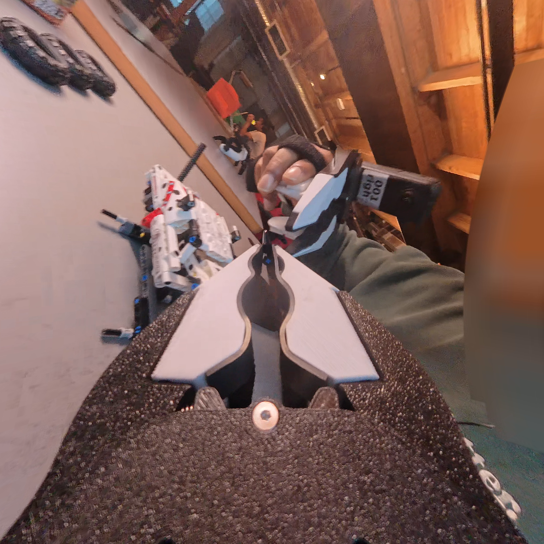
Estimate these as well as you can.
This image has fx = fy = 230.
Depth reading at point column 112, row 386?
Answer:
approximately 2.4 inches
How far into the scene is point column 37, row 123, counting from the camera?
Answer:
approximately 8.4 inches
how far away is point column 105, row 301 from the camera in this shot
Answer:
approximately 6.8 inches
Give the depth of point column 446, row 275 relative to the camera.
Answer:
approximately 14.7 inches
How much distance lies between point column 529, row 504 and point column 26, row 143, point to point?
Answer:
approximately 19.7 inches
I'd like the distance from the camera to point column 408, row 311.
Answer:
approximately 14.0 inches
